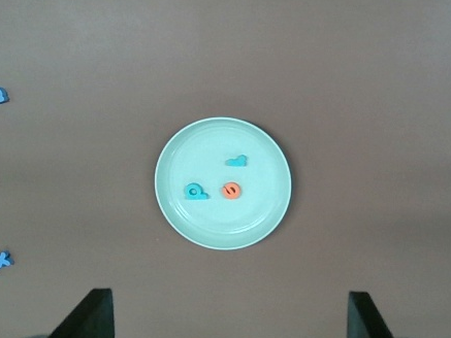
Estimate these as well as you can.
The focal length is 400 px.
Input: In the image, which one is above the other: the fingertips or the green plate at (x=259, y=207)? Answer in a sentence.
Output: In the image, the green plate at (x=259, y=207) is above the fingertips.
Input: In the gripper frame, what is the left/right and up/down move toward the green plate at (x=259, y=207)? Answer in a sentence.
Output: Move the gripper 0.013 metres right and 0.069 metres down.
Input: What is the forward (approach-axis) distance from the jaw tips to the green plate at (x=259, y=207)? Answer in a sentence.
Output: The green plate at (x=259, y=207) is 0.429 metres ahead.
